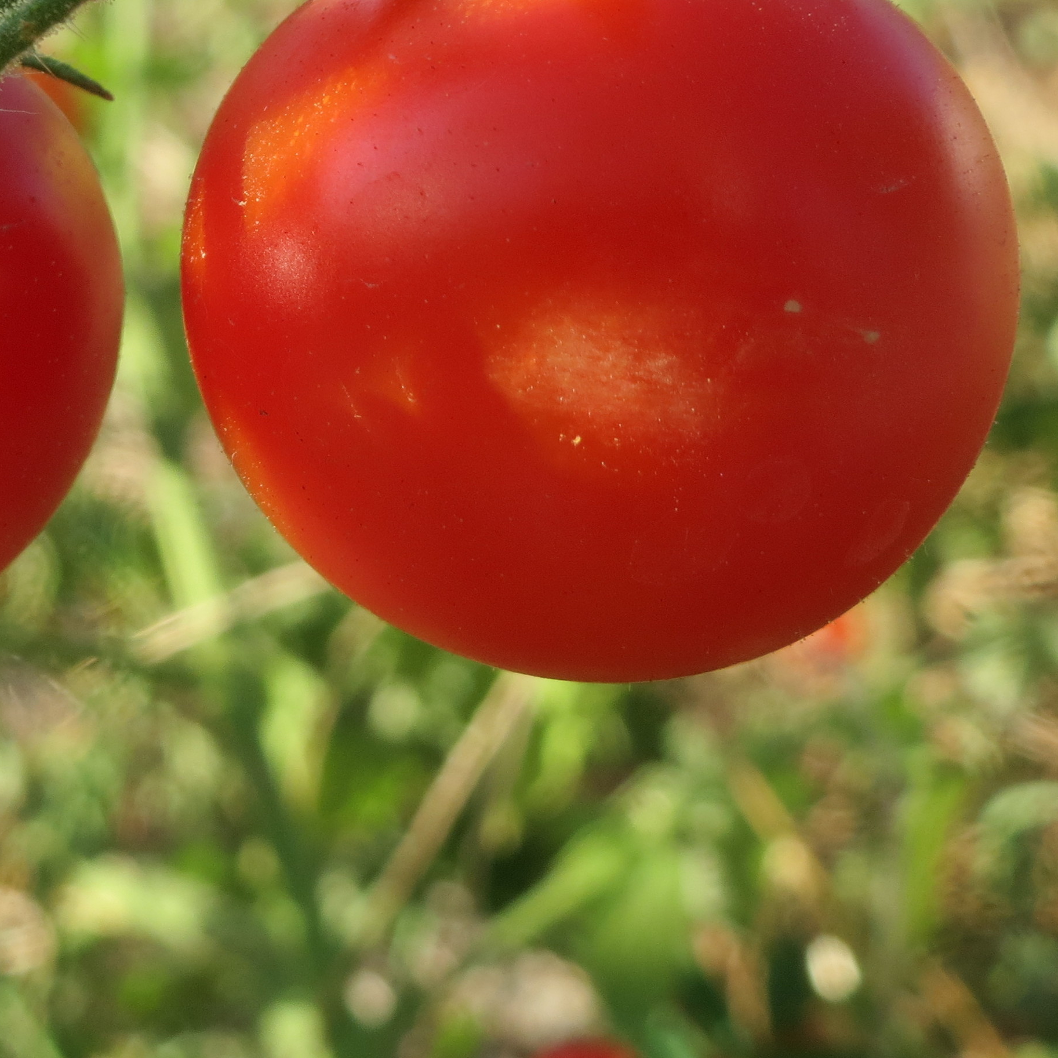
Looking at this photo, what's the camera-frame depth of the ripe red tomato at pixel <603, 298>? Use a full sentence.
As far as I can tell, the ripe red tomato at pixel <603, 298> is 13.1 cm from the camera.

